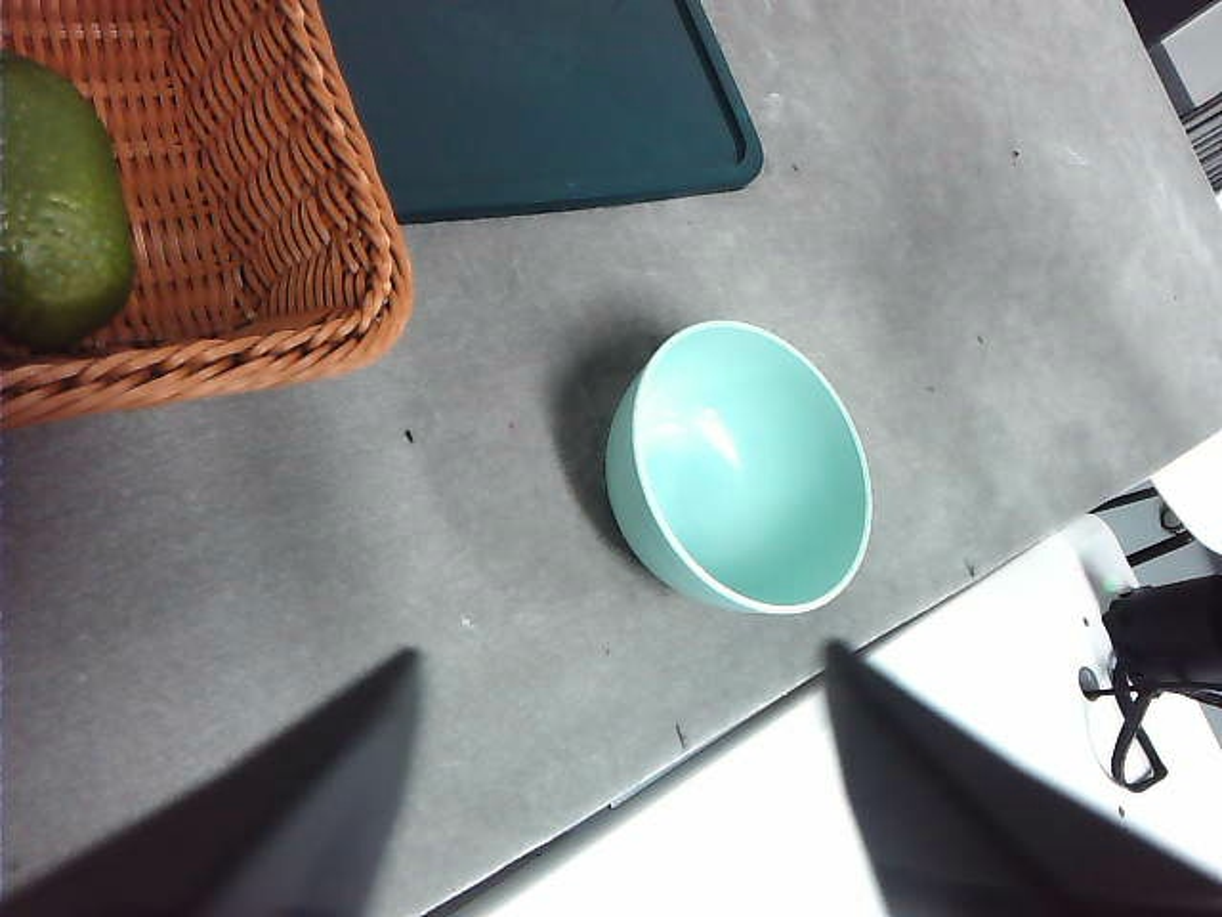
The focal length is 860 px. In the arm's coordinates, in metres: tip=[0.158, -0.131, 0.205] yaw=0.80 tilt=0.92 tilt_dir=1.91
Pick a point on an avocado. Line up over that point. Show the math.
Avocado: pixel (58, 201)
Spot straight below the gripper: (324, 779)
Error right in the image: about -0.103 m
Error up in the image: about 0.132 m
Image right, in the arm's axes = (cos(yaw), sin(yaw)) = (cos(0.80), sin(0.80)) = (0.697, 0.717)
Image up, in the arm's axes = (-sin(yaw), cos(yaw)) = (-0.717, 0.697)
Move = error right * image right + error up * image up = -0.103 * (0.697, 0.717) + 0.132 * (-0.717, 0.697) = (-0.166, 0.018) m
New position = tip + move = (0.158, -0.131) + (-0.166, 0.018) = (-0.008, -0.113) m
Distance to move = sqrt((-0.166)^2 + 0.018^2) = 0.167 m
Lined up already (within 0.02 m)? 0.167 >= 0.02, so no
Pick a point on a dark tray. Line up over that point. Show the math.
Dark tray: pixel (537, 98)
Spot straight below the gripper: (324, 779)
Error right in the image: about 0.050 m
Error up in the image: about 0.301 m
Image right, in the arm's axes = (cos(yaw), sin(yaw)) = (cos(0.80), sin(0.80)) = (0.697, 0.717)
Image up, in the arm's axes = (-sin(yaw), cos(yaw)) = (-0.717, 0.697)
Move = error right * image right + error up * image up = 0.050 * (0.697, 0.717) + 0.301 * (-0.717, 0.697) = (-0.181, 0.246) m
New position = tip + move = (0.158, -0.131) + (-0.181, 0.246) = (-0.023, 0.115) m
Distance to move = sqrt((-0.181)^2 + 0.246^2) = 0.305 m
Lined up already (within 0.02 m)? 0.305 >= 0.02, so no
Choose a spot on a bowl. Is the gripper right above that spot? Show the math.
Bowl: pixel (743, 469)
Spot straight below the gripper: (324, 779)
Error right in the image: about 0.167 m
Error up in the image: about 0.141 m
Image right, in the arm's axes = (cos(yaw), sin(yaw)) = (cos(0.80), sin(0.80)) = (0.697, 0.717)
Image up, in the arm's axes = (-sin(yaw), cos(yaw)) = (-0.717, 0.697)
Move = error right * image right + error up * image up = 0.167 * (0.697, 0.717) + 0.141 * (-0.717, 0.697) = (0.015, 0.218) m
New position = tip + move = (0.158, -0.131) + (0.015, 0.218) = (0.173, 0.087) m
Distance to move = sqrt(0.015^2 + 0.218^2) = 0.219 m
Lined up (within 0.02 m)? 0.219 >= 0.02, so no
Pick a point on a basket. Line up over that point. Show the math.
Basket: pixel (289, 213)
Spot straight below the gripper: (324, 779)
Error right in the image: about -0.046 m
Error up in the image: about 0.170 m
Image right, in the arm's axes = (cos(yaw), sin(yaw)) = (cos(0.80), sin(0.80)) = (0.697, 0.717)
Image up, in the arm's axes = (-sin(yaw), cos(yaw)) = (-0.717, 0.697)
Move = error right * image right + error up * image up = -0.046 * (0.697, 0.717) + 0.170 * (-0.717, 0.697) = (-0.154, 0.086) m
New position = tip + move = (0.158, -0.131) + (-0.154, 0.086) = (0.004, -0.045) m
Distance to move = sqrt((-0.154)^2 + 0.086^2) = 0.176 m
Lined up already (within 0.02 m)? 0.176 >= 0.02, so no
